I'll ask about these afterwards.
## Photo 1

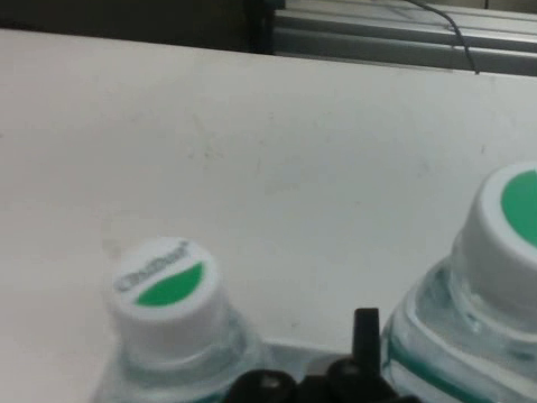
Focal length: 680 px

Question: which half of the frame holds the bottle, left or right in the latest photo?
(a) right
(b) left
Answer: (b)

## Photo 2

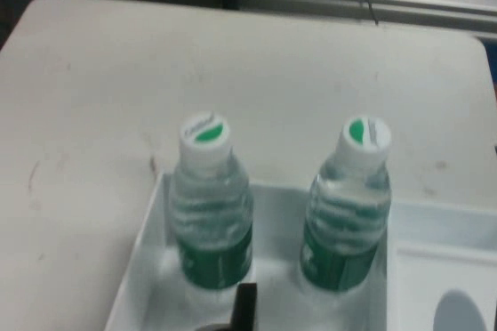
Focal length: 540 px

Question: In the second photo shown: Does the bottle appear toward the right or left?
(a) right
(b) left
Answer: (a)

